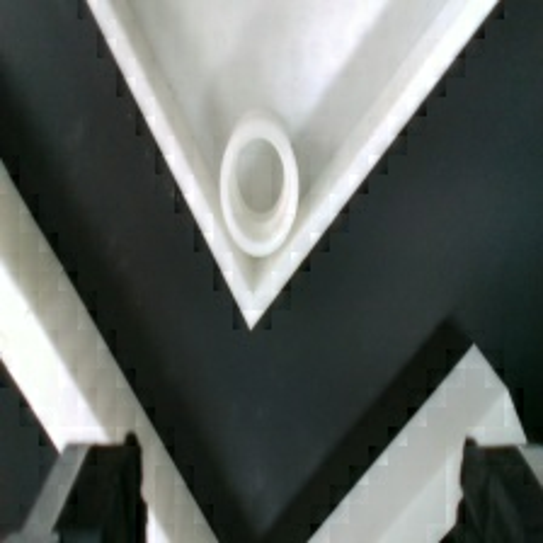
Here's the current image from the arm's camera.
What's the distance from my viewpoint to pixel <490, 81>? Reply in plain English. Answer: The distance between the lens and pixel <490, 81> is 18.0 cm.
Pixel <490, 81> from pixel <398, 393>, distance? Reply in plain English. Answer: The segment joining pixel <490, 81> and pixel <398, 393> has a length of 9.7 cm.
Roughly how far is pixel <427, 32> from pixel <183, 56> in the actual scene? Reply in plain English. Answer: A straight line from pixel <427, 32> to pixel <183, 56> would be 10.8 cm long.
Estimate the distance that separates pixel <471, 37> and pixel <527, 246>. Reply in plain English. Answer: In the real scene, pixel <471, 37> and pixel <527, 246> are separated by 6.8 cm, point to point.
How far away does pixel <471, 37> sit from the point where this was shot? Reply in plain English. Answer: The z-distance from the camera to pixel <471, 37> is 17.6 cm.
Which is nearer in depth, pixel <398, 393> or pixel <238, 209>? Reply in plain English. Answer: Comparing how far pixel <398, 393> and pixel <238, 209> are from the camera, the nearer is pixel <238, 209>.
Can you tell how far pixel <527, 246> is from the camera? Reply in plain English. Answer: The distance from the camera to pixel <527, 246> is 19.5 cm.
